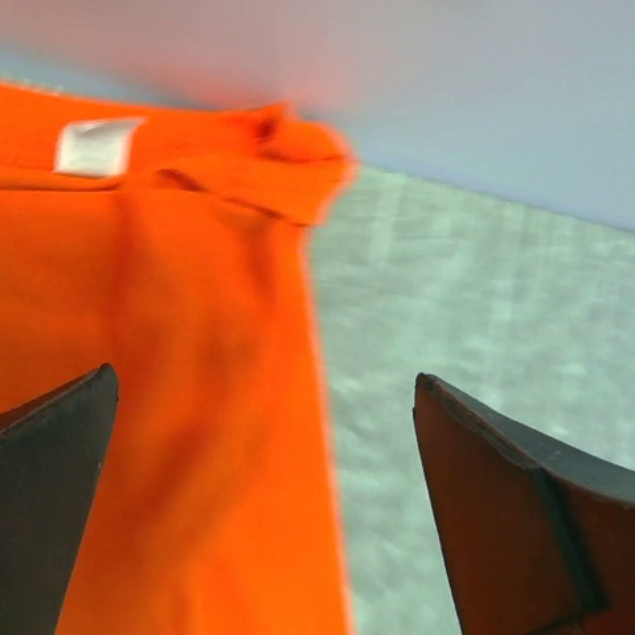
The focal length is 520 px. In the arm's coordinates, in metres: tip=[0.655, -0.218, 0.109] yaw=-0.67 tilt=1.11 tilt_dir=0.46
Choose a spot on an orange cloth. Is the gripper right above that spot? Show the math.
Orange cloth: pixel (13, 277)
Going straight down, the gripper lands at: (143, 372)
Gap right in the picture ≈ -0.049 m
Gap up in the picture ≈ 0.034 m
Picture right, in the arm's axes = (cos(yaw), sin(yaw)) = (cos(-0.67), sin(-0.67)) = (0.784, -0.621)
Picture up, in the arm's axes = (-sin(yaw), cos(yaw)) = (0.621, 0.784)
Move = gap right × picture right + gap up × picture up = -0.049 × (0.784, -0.621) + 0.034 × (0.621, 0.784) = (-0.017, 0.057) m
Goal = tip + move = (0.655, -0.218) + (-0.017, 0.057) = (0.638, -0.161) m
Length of the move = √((-0.017)² + 0.057²) = 0.059 m
Lined up (within 0.02 m)? 0.059 ≥ 0.02, so no
